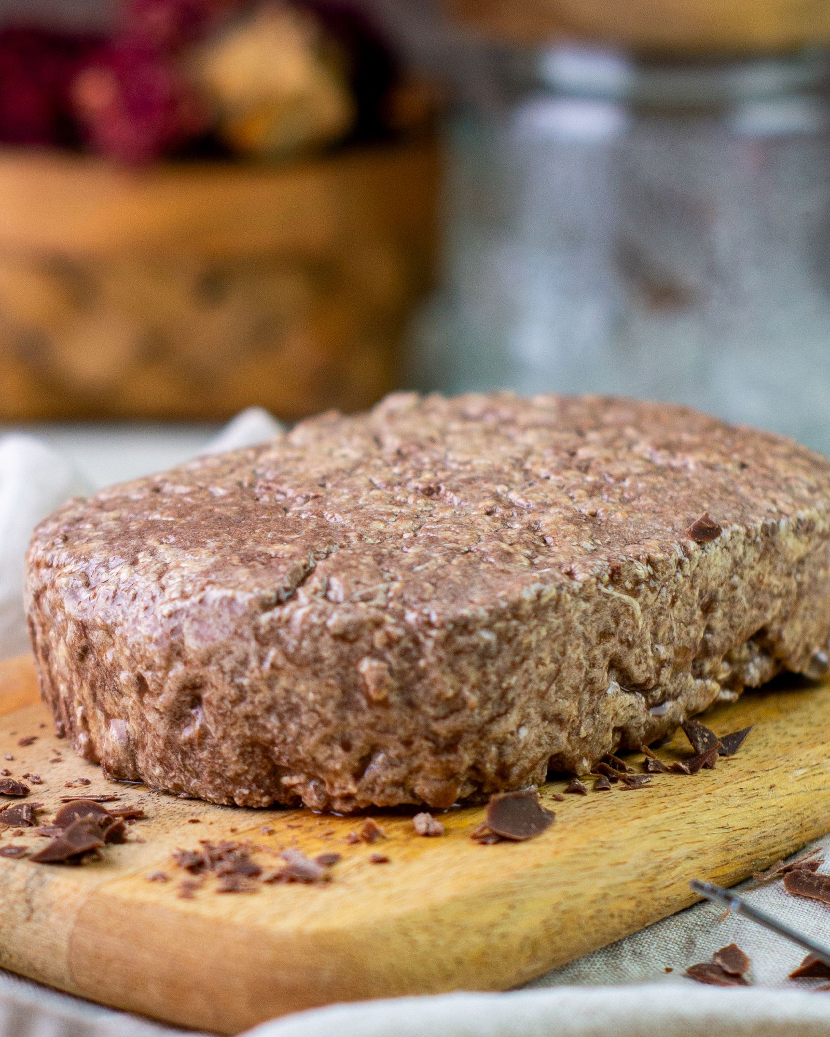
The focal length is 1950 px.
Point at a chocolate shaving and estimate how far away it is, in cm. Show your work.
Position in the image: (71, 843)
Opposite edges: (35, 862), (99, 828)
Size in pixels = sqrt((99 - 35)^2 + (862 - 828)^2) = 72 px
Physical size ≈ 1.3 cm
Depth = focal length * physical size / size in pixels = 1950 * 1.3 / 72 = 35.2 cm
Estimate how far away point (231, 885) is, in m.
0.342
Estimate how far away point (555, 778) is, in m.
0.381
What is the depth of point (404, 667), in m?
0.353
